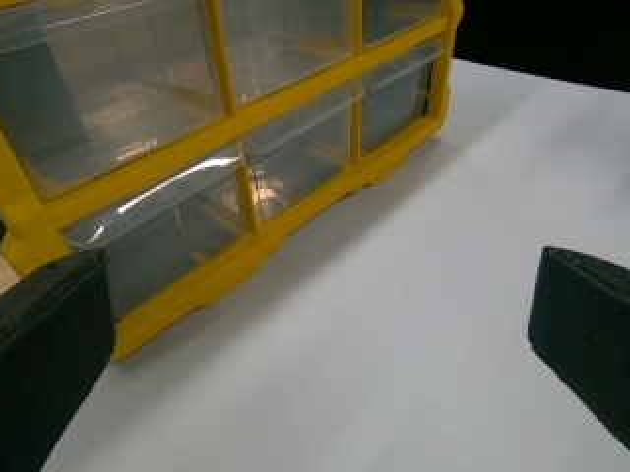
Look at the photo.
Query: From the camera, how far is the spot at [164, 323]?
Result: 26.8 centimetres
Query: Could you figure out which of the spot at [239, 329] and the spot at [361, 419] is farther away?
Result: the spot at [239, 329]
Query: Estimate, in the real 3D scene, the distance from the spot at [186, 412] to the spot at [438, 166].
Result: 31.4 centimetres
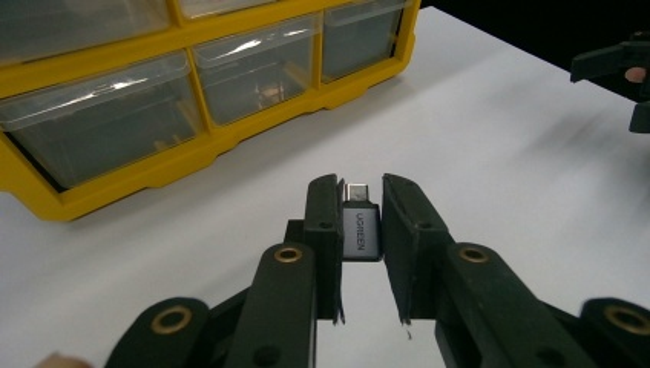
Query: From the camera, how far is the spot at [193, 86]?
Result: 25.7 centimetres
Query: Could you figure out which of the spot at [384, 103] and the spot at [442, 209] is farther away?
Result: the spot at [384, 103]
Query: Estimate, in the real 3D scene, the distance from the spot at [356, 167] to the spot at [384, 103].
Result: 11.0 centimetres
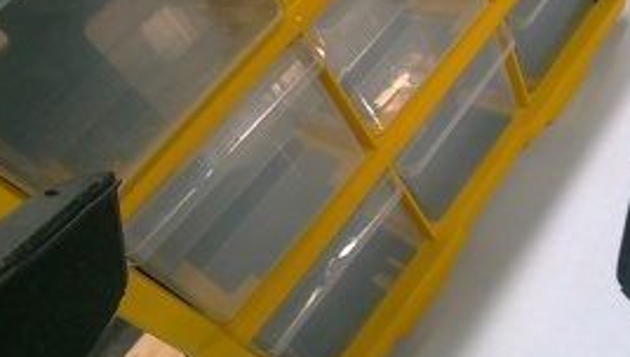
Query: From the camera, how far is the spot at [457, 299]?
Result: 32.8 centimetres
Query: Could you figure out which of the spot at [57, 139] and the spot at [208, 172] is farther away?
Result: the spot at [208, 172]
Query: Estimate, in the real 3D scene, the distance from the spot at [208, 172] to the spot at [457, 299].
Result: 20.0 centimetres
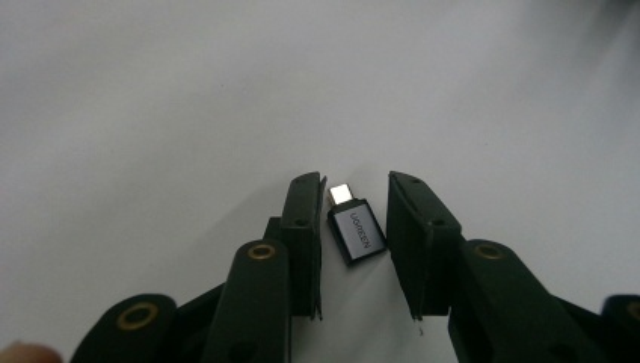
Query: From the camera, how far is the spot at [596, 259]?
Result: 11.8 centimetres
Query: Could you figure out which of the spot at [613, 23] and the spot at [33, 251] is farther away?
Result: the spot at [613, 23]
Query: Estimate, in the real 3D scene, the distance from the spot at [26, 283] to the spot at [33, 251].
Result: 1.0 centimetres
